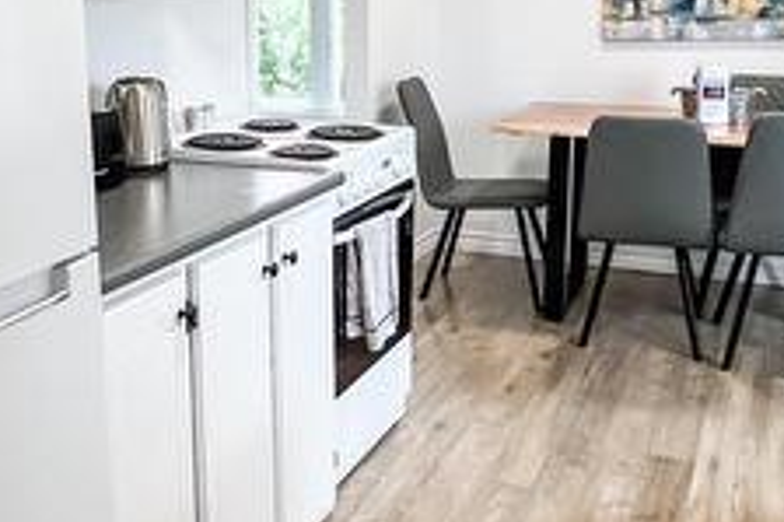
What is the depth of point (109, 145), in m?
2.521
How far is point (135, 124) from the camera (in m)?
2.570
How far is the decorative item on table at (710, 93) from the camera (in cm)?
395.5
